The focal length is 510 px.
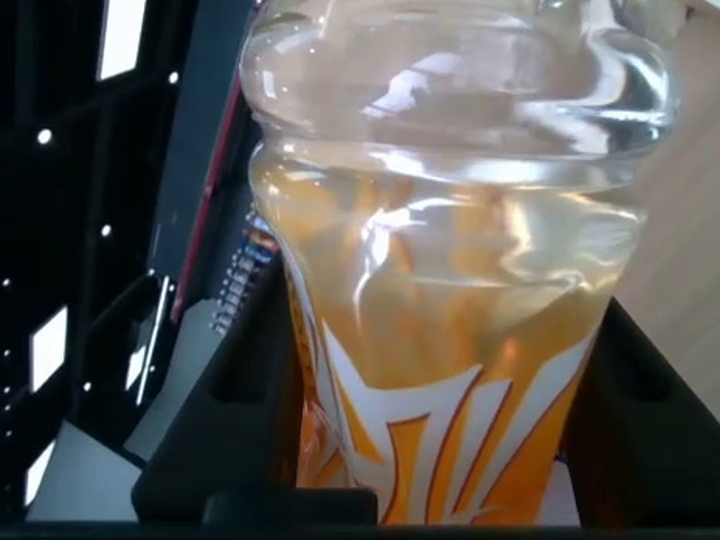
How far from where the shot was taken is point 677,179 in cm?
29.7

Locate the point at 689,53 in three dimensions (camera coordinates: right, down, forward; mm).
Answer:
(241, -159, 356)

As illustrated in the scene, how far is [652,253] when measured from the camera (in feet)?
0.947

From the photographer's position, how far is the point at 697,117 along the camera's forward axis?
309 millimetres

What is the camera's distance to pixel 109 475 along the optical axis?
0.706 m

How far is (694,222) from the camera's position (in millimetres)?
264

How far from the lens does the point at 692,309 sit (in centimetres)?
23.3

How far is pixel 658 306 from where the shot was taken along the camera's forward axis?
26.0 cm

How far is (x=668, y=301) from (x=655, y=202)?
86 millimetres

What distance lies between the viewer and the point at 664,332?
0.809 feet

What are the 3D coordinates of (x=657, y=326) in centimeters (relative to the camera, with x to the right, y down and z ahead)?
(15.4, 2.9, 25.4)

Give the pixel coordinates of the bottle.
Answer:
(436, 301)
